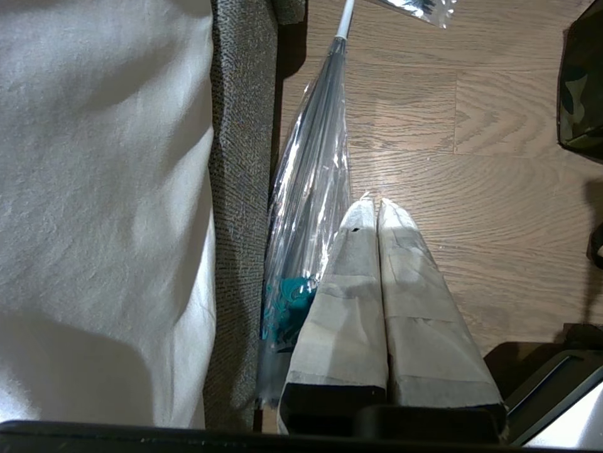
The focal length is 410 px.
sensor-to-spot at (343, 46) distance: 0.615 m
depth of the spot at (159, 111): 0.219 m
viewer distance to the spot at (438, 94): 0.613 m
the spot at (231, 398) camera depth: 0.371 m
